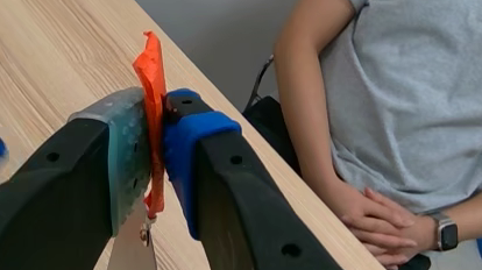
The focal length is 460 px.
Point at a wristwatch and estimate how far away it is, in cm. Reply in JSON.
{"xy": [447, 239], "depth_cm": 72.4}
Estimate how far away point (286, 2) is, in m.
1.020
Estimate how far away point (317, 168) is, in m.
0.733
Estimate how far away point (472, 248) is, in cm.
172.1
